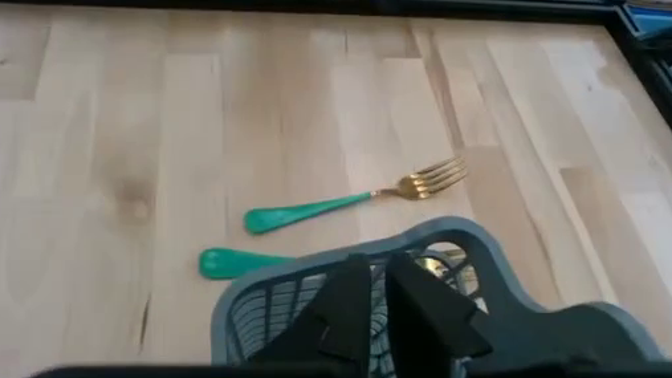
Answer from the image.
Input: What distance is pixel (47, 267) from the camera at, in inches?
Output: Estimated at 10.6 inches.
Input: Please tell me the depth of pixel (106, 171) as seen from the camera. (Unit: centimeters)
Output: Somewhere near 30.9 centimeters.
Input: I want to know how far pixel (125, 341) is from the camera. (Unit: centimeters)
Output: I'd say 25.4 centimeters.
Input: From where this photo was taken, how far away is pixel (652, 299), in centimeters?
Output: 32.7 centimeters from the camera.
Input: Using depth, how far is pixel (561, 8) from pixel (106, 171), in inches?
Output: roughly 19.1 inches
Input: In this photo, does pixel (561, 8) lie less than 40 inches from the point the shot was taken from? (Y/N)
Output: Y.
